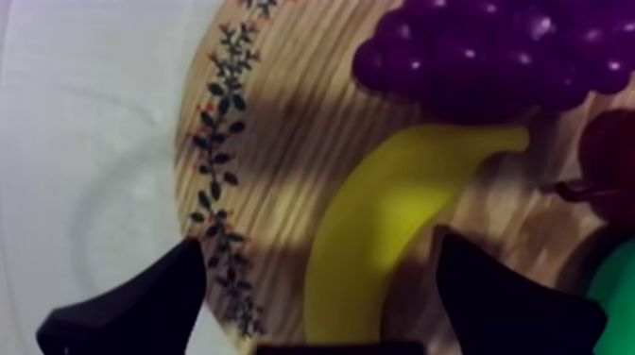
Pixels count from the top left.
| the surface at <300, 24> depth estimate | 0.14 meters. |
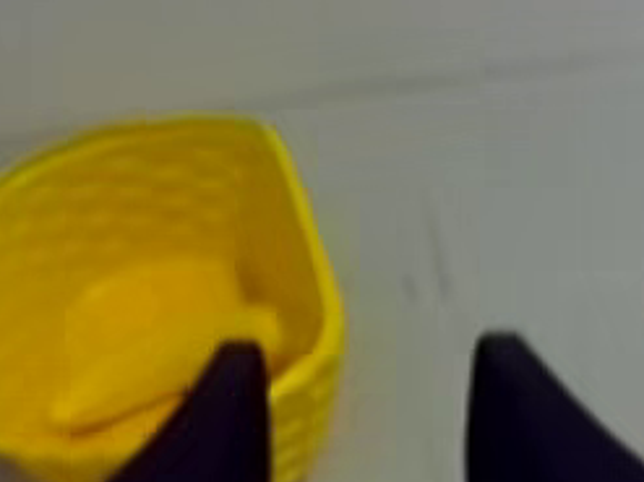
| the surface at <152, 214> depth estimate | 0.63 meters. |
